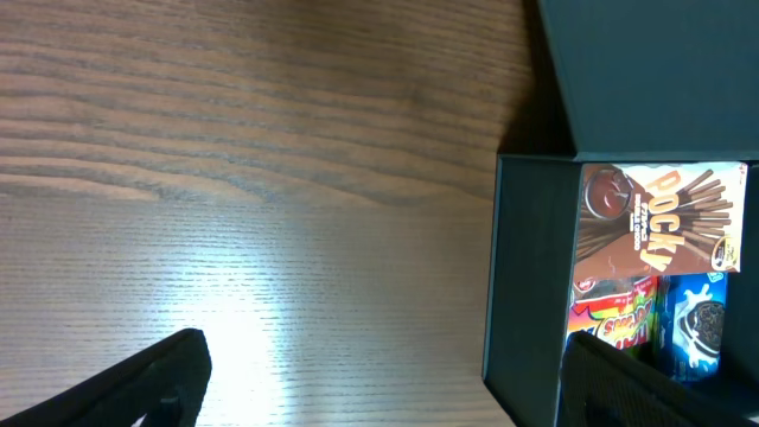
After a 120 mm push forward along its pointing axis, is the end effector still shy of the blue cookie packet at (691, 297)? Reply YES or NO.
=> YES
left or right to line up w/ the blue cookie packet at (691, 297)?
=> right
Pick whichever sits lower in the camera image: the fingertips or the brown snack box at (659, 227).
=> the fingertips
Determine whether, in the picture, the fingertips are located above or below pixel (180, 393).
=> above
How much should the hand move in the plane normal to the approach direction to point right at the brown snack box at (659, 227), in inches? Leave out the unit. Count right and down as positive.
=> +6.9, +1.6
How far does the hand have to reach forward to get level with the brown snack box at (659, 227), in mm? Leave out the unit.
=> 143
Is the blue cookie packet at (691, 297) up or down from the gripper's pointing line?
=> down
